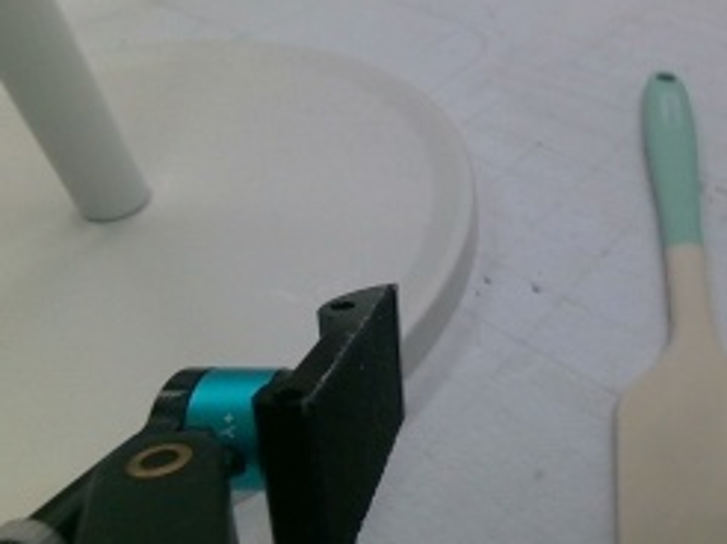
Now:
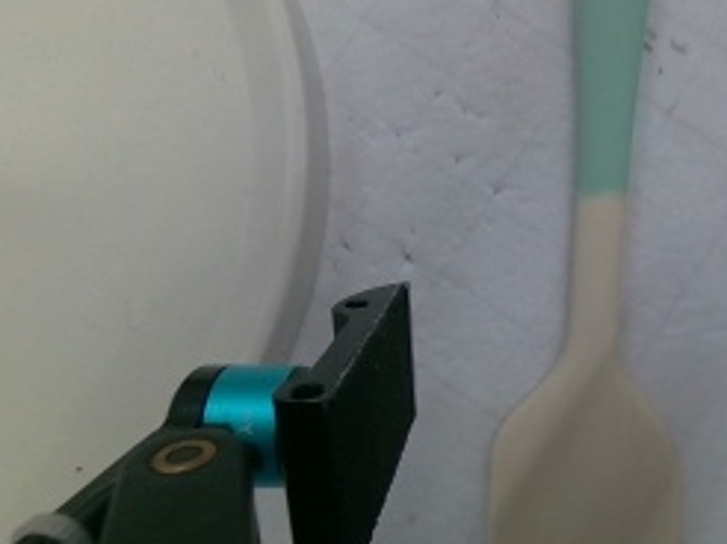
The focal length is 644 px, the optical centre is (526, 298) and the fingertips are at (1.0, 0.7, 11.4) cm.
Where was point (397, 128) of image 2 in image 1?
[528, 220]
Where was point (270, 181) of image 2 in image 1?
[443, 223]
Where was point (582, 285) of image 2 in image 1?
[679, 302]
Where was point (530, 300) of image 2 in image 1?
[637, 315]
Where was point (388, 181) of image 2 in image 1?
[521, 247]
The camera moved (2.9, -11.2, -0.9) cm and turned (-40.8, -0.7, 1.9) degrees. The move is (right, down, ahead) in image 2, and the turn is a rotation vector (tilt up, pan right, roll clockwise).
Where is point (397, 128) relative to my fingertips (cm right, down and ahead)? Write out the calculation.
Match in image 1: (528, 220)
Lens distortion: small
Without the rotation = (528, 220) rotated by (40.8, 0.7, -1.9) degrees = (525, -410)
Parallax in y = -410 - 128 = -538 px
Pixels from centre = -410 - 298 = -708 px
Depth = (focal length × move down - pixels from centre × move ahead) / parallax = (644 × (-11.2) - (-708) × (-0.9)) / (-538) = (-7212.8 - 637.2) / (-538) = -7850 / (-538) = 14.6 cm
Right of the camera = (x - centre x) × depth / focal length = (397 - 526) × 14.6 / 644 = -2.9 cm
Down from the camera = (y - centre y) × depth / focal length = (128 - 298) × 14.6 / 644 = -3.9 cm
Offset = (right, down, depth) - fingertips = (-2.9, -3.9, 14.6) - (1.0, 0.7, 11.4) = (-3.9, -4.6, 3.2) cm
If I closed now, would that point be between the fingertips? no
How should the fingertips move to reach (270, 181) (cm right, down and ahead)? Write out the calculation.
Match in image 1: (443, 223)
Lens distortion: small
Without the rotation = (443, 223) rotated by (40.8, 0.7, -1.9) degrees = (401, -397)
Parallax in y = -397 - 181 = -578 px
Pixels from centre = -397 - 298 = -695 px
Depth = (focal length × move down - pixels from centre × move ahead) / parallax = (644 × (-11.2) - (-695) × (-0.9)) / (-578) = (-7212.8 - 625.5) / (-578) = -7838.3 / (-578) = 13.6 cm
Right of the camera = (x - centre x) × depth / focal length = (270 - 526) × 13.6 / 644 = -5.4 cm
Down from the camera = (y - centre y) × depth / focal length = (181 - 298) × 13.6 / 644 = -2.5 cm
Offset = (right, down, depth) - fingertips = (-5.4, -2.5, 13.6) - (1.0, 0.7, 11.4) = (-6.4, -3.2, 2.2) cm
If I closed now, would that point be between the fingertips? no
